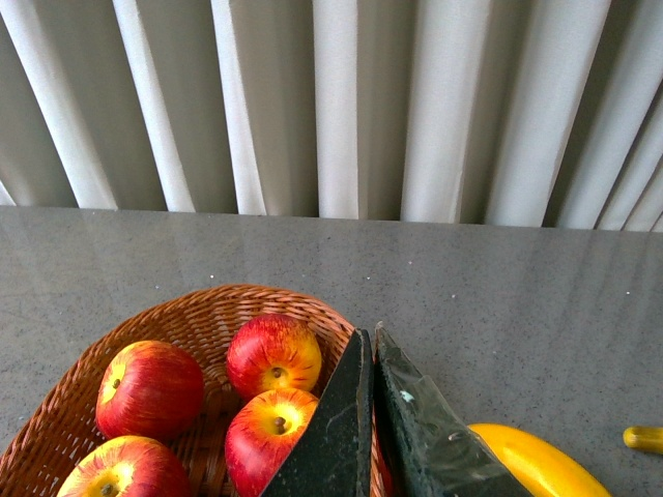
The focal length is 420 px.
distance from camera to the spot at pixel (326, 359)? Measure in millimetres. A rough figure will do. Write numbers in words.
three hundred forty-nine millimetres
Along the viewing direction, how far away is the spot at pixel (473, 191)? Measure in millimetres. A rough figure will do. Write numbers in words.
six hundred thirty-four millimetres
Check: the spot at pixel (175, 18) nearer than 300 millimetres to camera?
no
What is the distance between the camera and the spot at pixel (134, 177)? Measure in millimetres. A rough figure will do. Write numbers in words.
six hundred ninety-eight millimetres
the camera and the spot at pixel (610, 97) more than 1000 millimetres apart?
no
